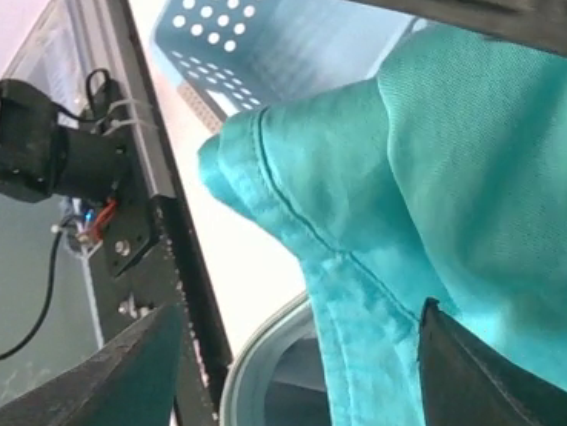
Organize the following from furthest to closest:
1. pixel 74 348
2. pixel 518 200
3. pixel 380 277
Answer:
pixel 74 348
pixel 380 277
pixel 518 200

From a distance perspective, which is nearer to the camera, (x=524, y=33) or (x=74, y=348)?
(x=524, y=33)

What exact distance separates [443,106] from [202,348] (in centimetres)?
39.8

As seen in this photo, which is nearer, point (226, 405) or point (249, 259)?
point (226, 405)

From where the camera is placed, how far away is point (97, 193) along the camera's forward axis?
613 millimetres

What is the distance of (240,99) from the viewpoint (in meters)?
0.48

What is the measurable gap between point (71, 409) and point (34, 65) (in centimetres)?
81.2

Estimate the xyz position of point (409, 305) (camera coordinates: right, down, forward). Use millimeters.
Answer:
(36, 27, 189)

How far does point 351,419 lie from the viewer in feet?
0.79

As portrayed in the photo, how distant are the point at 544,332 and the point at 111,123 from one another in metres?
0.56

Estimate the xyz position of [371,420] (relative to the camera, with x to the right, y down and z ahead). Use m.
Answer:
(0.032, 0.075, 0.235)

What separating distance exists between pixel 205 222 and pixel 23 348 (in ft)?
1.04

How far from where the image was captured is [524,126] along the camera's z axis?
0.15 meters

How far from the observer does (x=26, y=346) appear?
71.8 cm

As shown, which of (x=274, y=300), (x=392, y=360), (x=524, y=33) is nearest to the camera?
(x=524, y=33)

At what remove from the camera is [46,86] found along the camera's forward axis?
2.583 ft

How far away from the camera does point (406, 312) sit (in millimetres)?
197

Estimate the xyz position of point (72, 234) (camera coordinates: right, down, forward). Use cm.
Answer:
(-21.4, 2.3, 68.2)

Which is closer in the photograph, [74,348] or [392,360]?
[392,360]

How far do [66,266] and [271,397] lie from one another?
0.43m

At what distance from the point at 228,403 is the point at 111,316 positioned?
13.02 inches

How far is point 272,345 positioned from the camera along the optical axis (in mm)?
299

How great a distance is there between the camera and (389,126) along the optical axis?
153 millimetres
